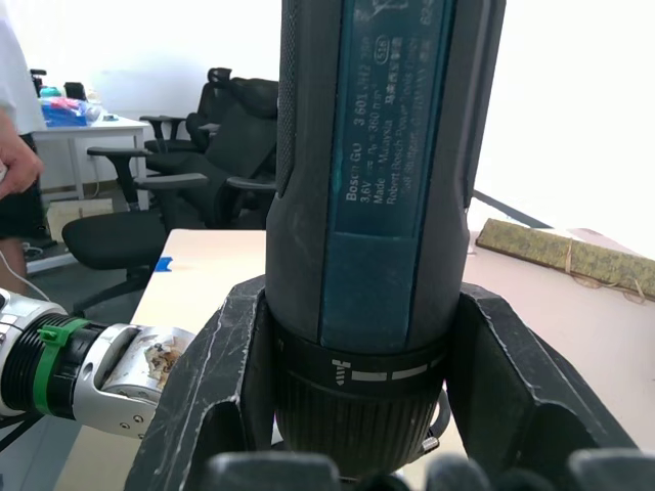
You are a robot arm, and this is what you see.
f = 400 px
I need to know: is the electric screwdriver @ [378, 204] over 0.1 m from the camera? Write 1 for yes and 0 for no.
0

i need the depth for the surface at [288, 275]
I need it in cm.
Roughly 6.9 cm from the viewpoint.

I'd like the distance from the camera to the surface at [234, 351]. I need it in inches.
2.4 in, roughly.

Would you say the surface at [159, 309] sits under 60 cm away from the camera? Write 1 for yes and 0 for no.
1

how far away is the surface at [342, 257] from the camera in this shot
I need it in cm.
About 6.4 cm from the camera.

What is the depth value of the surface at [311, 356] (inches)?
Roughly 2.8 in from the viewpoint.

